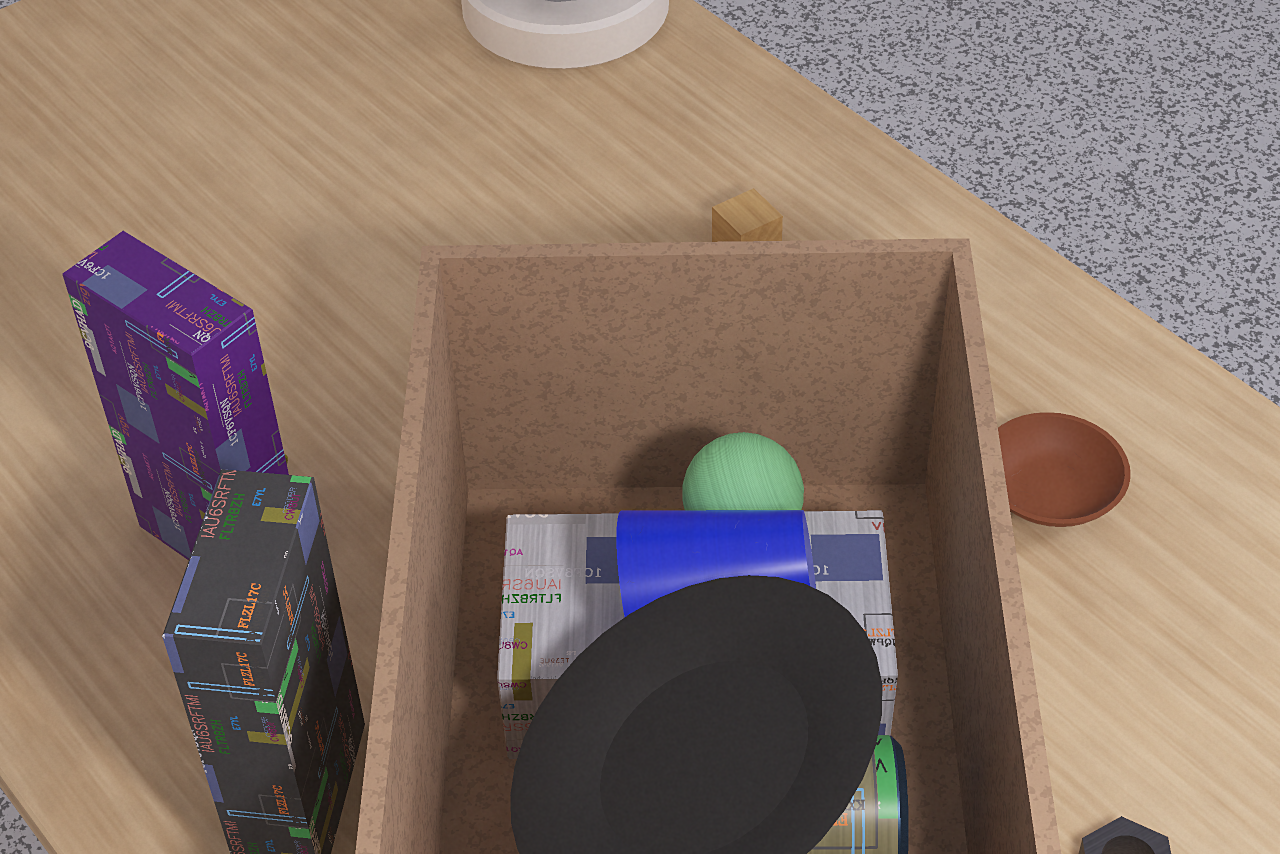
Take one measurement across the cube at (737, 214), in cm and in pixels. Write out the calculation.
Actual size: about 3.9 cm
Endpoints: (712, 215), (780, 214)
Apparent size = sqrt((780 - 712)^2 + (215 - 214)^2) = 68 px
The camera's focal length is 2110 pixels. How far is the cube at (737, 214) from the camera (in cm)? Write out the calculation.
Distance = focal length * actual size / apparent size = 2110 * 3.9 / 68 = 121.0 cm
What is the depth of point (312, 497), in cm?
89.2
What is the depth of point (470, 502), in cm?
111.7
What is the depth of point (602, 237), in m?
1.259
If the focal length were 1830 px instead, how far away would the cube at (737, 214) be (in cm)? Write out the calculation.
Distance = focal length * actual size / apparent size = 1830 * 3.9 / 68 = 105.0 cm
